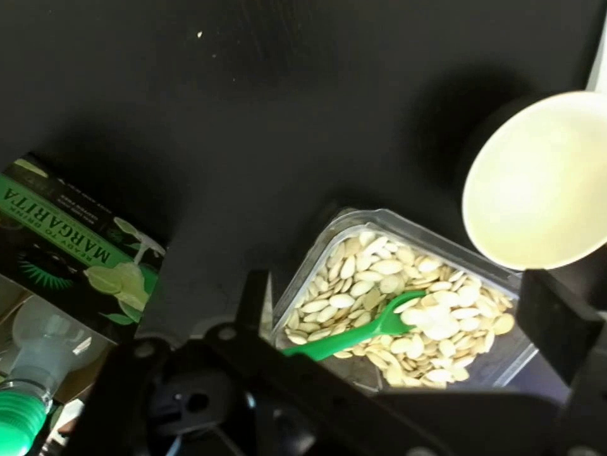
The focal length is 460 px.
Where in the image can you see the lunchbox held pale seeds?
[359,273]

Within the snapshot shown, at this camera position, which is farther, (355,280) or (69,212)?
(355,280)

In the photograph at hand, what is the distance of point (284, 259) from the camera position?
0.366 m

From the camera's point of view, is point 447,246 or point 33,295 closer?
point 33,295

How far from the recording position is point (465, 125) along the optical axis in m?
0.326

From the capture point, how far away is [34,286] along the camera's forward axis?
0.747ft

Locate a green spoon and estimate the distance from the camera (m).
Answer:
(346, 339), 0.311 m

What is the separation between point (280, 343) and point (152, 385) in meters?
0.240

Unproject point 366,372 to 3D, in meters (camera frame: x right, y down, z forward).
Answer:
(0.047, 0.109, 0.348)

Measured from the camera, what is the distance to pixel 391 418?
0.249 ft

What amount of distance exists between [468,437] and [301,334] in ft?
0.814

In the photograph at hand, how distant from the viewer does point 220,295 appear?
14.83 inches

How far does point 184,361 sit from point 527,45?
0.992 ft

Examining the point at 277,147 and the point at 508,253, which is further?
the point at 277,147

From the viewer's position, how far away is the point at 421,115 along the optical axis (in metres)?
0.321

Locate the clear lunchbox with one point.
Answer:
(434, 246)

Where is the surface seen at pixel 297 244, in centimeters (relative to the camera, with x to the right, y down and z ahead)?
(-0.5, 1.3, 36.0)

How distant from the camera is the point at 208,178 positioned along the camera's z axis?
12.99 inches

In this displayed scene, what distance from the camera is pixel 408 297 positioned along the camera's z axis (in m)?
0.320

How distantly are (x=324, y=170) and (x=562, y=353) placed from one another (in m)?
0.224
